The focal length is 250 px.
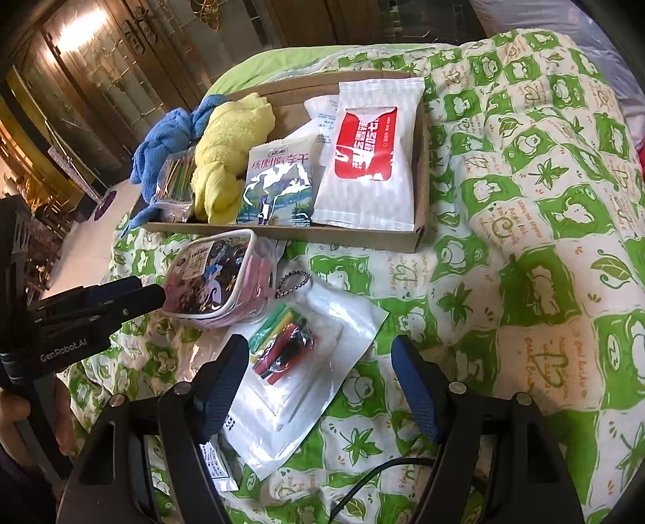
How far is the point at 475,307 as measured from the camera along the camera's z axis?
0.108 metres

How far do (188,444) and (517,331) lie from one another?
0.126 meters

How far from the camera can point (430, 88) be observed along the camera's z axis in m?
0.195

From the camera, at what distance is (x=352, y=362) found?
0.141m

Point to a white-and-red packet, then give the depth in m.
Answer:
(367,153), 0.147 m

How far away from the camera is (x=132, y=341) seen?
0.189 meters

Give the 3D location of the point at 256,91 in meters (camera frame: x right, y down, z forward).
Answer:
(-0.081, -0.231, 0.249)

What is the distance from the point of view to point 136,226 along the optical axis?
0.199 metres

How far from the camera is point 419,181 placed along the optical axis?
0.479 ft

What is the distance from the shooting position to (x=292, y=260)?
0.185 meters

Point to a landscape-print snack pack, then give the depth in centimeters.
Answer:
(278, 186), 18.2 centimeters

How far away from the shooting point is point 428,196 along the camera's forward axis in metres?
0.138

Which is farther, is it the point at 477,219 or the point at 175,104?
the point at 175,104

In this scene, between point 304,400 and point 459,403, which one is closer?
point 459,403

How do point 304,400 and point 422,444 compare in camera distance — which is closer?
point 422,444

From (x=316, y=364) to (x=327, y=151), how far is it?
15.5 cm

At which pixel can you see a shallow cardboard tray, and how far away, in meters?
[281,233], 0.180 meters

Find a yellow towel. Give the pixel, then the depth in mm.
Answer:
(226, 148), 186 mm

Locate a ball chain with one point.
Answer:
(292, 282)

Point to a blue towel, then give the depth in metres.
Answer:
[161,136], 0.197 metres

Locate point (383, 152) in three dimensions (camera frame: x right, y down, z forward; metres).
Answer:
(0.041, -0.076, 0.142)

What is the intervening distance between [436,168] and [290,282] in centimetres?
16.4

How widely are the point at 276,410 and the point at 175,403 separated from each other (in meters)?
0.089
